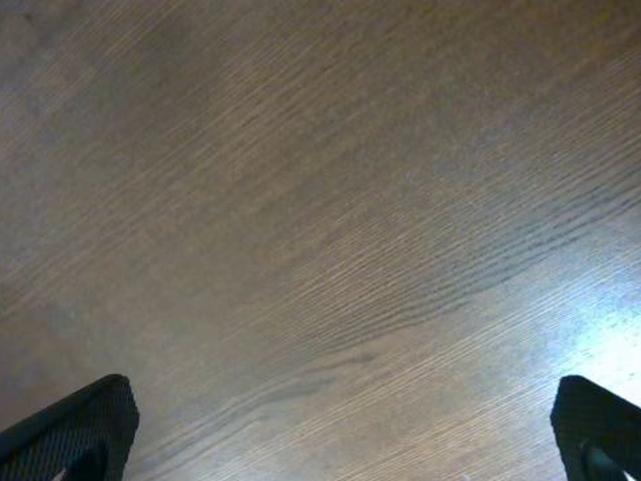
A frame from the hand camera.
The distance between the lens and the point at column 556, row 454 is 30.0 centimetres.
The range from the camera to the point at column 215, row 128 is 30.3 centimetres.
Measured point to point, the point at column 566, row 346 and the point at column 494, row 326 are 5.0 centimetres apart.
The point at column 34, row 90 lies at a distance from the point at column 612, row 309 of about 43.2 centimetres.
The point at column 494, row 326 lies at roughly 29.2 centimetres from the camera.
